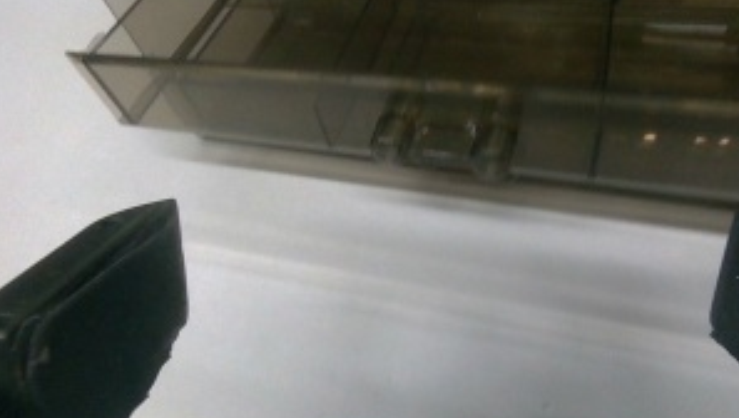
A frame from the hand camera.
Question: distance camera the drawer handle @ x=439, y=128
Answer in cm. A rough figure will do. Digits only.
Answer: 16

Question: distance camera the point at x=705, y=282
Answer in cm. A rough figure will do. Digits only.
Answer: 15

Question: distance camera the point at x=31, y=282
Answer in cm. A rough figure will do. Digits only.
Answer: 7

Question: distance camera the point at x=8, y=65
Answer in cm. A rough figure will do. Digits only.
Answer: 29

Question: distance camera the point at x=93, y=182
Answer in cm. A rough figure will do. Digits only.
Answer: 23

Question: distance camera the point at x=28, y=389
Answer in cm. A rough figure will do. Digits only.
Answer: 6

